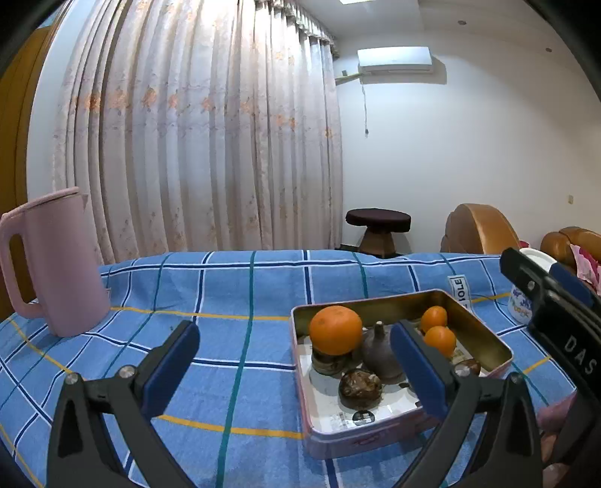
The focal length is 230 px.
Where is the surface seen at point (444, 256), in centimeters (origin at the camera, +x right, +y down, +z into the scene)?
(24.8, 0.0, 32.2)

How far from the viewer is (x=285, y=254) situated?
13.55 inches

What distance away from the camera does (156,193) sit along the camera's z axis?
2.787 ft

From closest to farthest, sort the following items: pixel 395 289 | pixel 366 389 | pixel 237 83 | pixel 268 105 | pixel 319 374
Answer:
pixel 366 389 < pixel 319 374 < pixel 395 289 < pixel 237 83 < pixel 268 105

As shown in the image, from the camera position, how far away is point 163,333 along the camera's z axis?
0.835ft

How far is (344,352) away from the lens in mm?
187

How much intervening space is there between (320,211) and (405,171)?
1038 mm

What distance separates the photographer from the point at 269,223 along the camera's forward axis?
59.56 inches

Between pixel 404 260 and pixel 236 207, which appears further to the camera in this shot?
pixel 236 207

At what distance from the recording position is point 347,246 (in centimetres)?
260.4

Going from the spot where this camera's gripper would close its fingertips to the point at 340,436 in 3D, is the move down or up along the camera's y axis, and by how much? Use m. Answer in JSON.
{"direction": "down", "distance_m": 0.073}

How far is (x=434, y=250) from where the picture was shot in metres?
2.178

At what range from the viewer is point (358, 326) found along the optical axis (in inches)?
7.52

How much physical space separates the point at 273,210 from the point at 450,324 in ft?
4.680

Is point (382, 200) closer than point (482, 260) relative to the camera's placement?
No

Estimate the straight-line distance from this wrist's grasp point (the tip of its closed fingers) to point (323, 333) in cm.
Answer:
7.0

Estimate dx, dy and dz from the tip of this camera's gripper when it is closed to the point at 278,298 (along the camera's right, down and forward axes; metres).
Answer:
(-0.021, 0.022, 0.173)

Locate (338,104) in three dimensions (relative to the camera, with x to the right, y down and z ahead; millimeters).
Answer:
(486, -1682, 2096)

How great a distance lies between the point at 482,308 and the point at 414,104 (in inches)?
96.49

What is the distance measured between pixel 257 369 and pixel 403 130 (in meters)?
2.536

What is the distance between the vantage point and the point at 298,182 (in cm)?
179.7

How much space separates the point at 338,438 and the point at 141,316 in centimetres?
31.2

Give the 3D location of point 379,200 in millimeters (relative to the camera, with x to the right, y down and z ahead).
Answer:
(922, -613, 2323)

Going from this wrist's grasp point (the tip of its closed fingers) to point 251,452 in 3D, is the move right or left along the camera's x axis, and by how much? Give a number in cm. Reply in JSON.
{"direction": "left", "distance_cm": 3.1}

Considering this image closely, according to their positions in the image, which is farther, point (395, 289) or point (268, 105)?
point (268, 105)

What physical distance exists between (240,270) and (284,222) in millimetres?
1399

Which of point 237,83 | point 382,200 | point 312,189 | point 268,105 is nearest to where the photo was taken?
point 237,83
